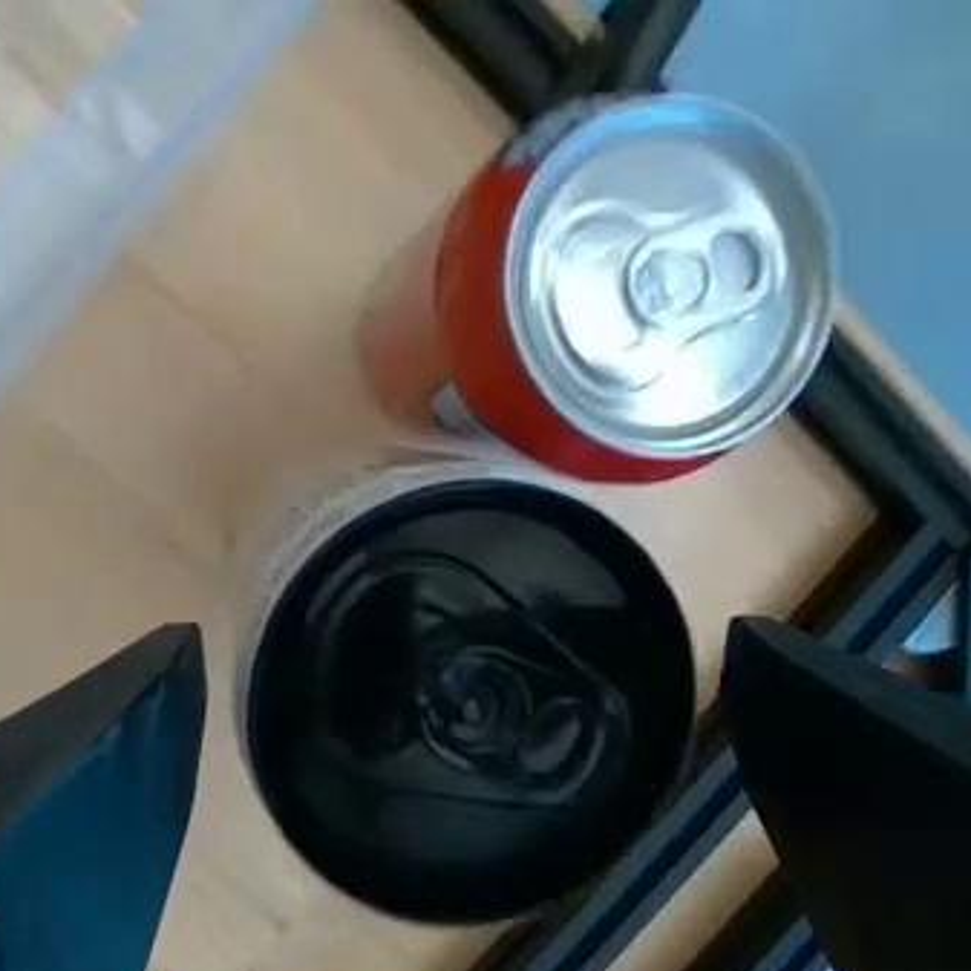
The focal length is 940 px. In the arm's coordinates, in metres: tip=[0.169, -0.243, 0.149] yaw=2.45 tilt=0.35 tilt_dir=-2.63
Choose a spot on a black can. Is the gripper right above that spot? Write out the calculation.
Black can: at (468, 692)
Where the gripper would land: (448, 667)
Error right in the picture ≈ 0.003 m
Error up in the picture ≈ -0.003 m
Picture right, in the arm's axes = (cos(yaw), sin(yaw)) = (cos(2.45), sin(2.45)) = (-0.770, 0.638)
Picture up, in the arm's axes = (-sin(yaw), cos(yaw)) = (-0.638, -0.770)
Move = error right × picture right + error up × picture up = 0.003 × (-0.770, 0.638) + (-0.003) × (-0.638, -0.770) = (0.000, 0.004) m
Goal = tip + move = (0.169, -0.243) + (0.000, 0.004) = (0.169, -0.239) m
Length of the move = √(0.000² + 0.004²) = 0.004 m
Lined up (within 0.02 m)? 0.004 < 0.02, so yes
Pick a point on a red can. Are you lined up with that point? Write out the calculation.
Red can: at (635, 275)
Where the gripper would land: (448, 667)
Error right in the picture ≈ 0.033 m
Error up in the picture ≈ 0.054 m
Picture right, in the arm's axes = (cos(yaw), sin(yaw)) = (cos(2.45), sin(2.45)) = (-0.770, 0.638)
Picture up, in the arm's axes = (-sin(yaw), cos(yaw)) = (-0.638, -0.770)
Move = error right × picture right + error up × picture up = 0.033 × (-0.770, 0.638) + 0.054 × (-0.638, -0.770) = (-0.060, -0.021) m
Goal = tip + move = (0.169, -0.243) + (-0.060, -0.021) = (0.109, -0.264) m
Length of the move = √((-0.060)² + (-0.021)²) = 0.064 m
Lined up (within 0.02 m)? 0.064 ≥ 0.02, so no
